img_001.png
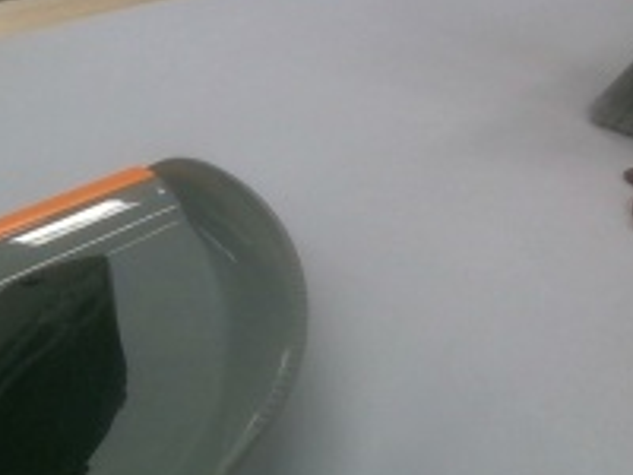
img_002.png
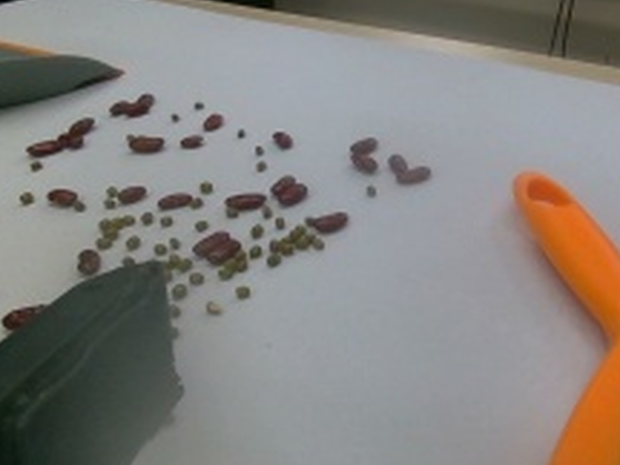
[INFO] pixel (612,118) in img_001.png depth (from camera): 319 mm.
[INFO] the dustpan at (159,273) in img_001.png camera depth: 225 mm.
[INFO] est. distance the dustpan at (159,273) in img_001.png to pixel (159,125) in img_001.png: 98 mm.
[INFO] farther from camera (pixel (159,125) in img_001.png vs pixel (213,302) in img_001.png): Pixel (159,125) in img_001.png.
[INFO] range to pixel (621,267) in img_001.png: 239 mm.
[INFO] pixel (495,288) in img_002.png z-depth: 215 mm.
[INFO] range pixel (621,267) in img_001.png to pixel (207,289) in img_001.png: 145 mm.
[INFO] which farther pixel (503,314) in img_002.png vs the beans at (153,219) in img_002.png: The beans at (153,219) in img_002.png.
